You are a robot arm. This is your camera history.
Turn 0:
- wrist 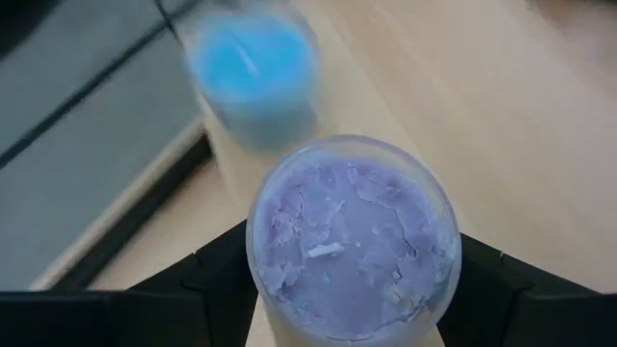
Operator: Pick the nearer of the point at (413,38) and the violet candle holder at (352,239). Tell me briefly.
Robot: The violet candle holder at (352,239) is nearer.
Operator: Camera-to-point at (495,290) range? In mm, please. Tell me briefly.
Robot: Roughly 63 millimeters.
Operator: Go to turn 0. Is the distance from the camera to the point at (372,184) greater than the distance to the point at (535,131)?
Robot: no
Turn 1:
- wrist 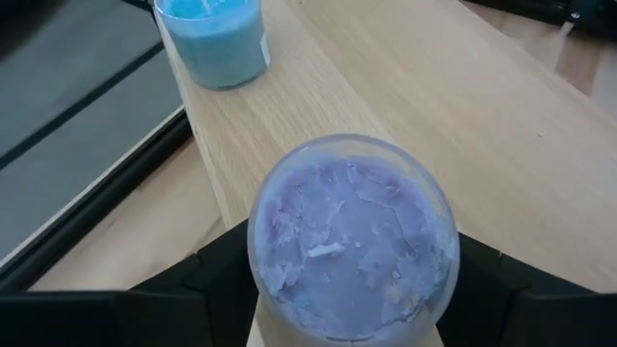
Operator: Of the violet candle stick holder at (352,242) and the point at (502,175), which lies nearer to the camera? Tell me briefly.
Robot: The violet candle stick holder at (352,242), it seems.
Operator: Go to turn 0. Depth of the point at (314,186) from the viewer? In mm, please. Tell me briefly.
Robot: Depth: 80 millimeters.
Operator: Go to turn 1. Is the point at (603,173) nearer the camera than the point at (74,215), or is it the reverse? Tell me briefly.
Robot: The point at (603,173) is the nearer one.
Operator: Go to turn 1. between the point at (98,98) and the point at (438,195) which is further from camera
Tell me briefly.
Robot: It's the point at (98,98).
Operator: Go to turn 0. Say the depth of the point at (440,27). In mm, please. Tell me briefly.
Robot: Maybe 173 millimeters.
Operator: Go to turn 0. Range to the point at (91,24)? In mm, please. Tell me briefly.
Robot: Maybe 1706 millimeters.
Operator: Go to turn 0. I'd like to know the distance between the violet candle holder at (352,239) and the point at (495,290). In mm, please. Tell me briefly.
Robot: About 31 millimeters.
